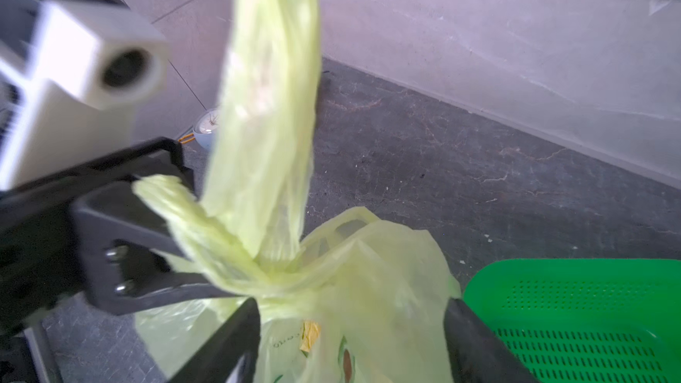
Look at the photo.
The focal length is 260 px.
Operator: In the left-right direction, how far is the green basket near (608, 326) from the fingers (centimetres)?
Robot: Right by 28.4 cm.
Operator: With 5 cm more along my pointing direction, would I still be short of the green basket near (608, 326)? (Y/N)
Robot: Y.
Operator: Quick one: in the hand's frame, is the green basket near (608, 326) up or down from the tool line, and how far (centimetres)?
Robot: Down by 19.8 cm.
